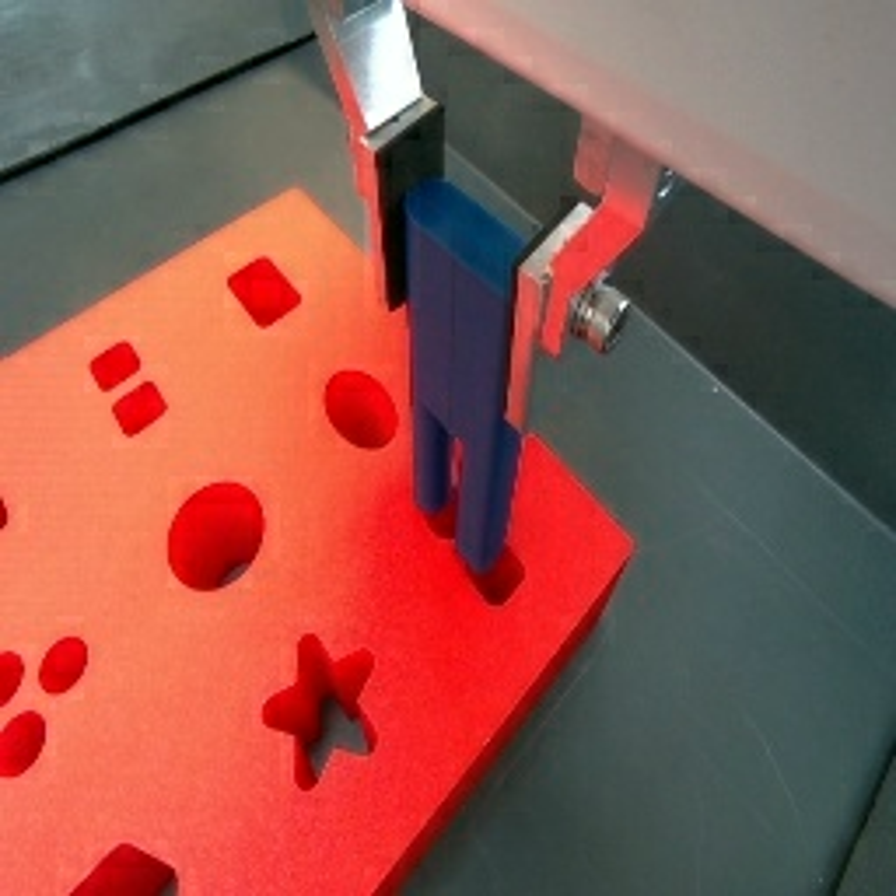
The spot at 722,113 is 19.6cm above the table.
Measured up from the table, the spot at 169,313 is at 4.9cm.
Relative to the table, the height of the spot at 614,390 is 0.0cm.
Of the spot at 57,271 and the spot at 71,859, the spot at 57,271 is lower.
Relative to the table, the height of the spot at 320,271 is 4.9cm.
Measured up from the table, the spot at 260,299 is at 3.3cm.
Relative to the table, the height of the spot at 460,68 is 4.5cm.
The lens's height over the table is 22.9cm.
